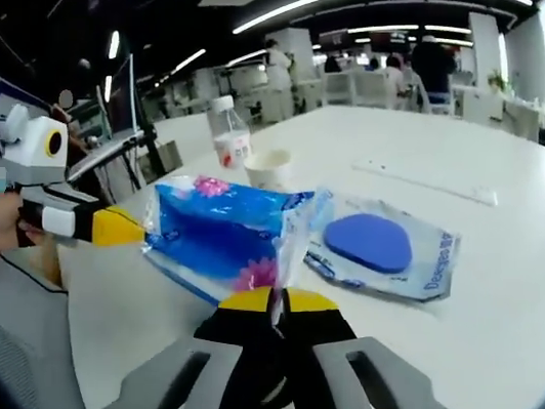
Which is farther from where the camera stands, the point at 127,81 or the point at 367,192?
the point at 127,81

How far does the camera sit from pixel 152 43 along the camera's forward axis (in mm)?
3268

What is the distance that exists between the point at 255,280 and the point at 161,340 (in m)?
0.144

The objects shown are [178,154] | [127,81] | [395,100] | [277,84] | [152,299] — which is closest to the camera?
[152,299]

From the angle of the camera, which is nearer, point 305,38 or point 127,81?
point 127,81

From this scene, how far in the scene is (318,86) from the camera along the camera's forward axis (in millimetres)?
2750

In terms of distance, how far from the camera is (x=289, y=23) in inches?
169.04

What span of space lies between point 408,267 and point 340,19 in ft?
19.950

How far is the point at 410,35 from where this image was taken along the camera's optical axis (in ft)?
6.063

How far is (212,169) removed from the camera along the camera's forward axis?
540 mm

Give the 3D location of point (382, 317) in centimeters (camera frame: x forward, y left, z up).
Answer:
(15.9, -9.9, -10.3)

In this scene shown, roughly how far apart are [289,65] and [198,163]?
3098 millimetres

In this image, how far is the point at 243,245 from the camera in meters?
0.144

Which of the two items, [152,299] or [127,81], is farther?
[127,81]

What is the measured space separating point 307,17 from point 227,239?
6.349 meters

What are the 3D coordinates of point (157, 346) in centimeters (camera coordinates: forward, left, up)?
(16.5, 11.8, -15.0)

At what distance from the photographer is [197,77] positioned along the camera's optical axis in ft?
15.257

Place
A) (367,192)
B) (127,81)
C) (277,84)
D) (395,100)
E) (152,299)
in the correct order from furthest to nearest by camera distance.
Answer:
(277,84) > (395,100) > (127,81) > (367,192) > (152,299)

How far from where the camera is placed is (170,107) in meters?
4.653

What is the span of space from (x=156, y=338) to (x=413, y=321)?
0.830 feet

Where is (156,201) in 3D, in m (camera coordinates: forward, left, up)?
(0.177, 0.105, 0.002)

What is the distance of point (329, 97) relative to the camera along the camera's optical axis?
2.612 metres

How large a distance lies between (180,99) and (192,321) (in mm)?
5765
